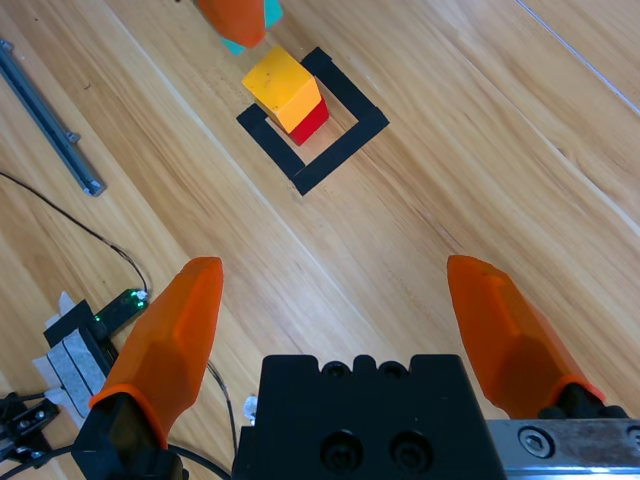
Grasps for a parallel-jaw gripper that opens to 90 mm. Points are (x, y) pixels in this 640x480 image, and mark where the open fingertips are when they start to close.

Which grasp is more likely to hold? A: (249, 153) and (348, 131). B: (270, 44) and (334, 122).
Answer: B

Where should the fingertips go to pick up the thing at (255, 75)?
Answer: [[258, 124], [312, 70]]

